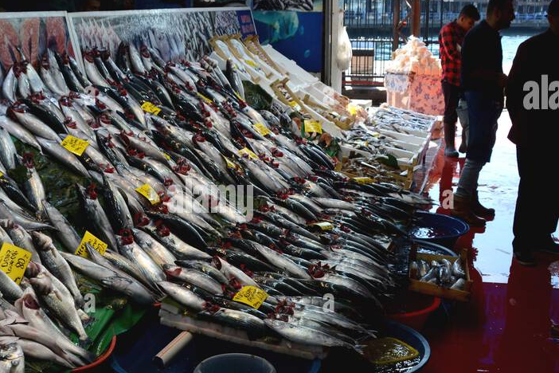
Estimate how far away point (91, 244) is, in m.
3.965
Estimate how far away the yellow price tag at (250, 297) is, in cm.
386.9
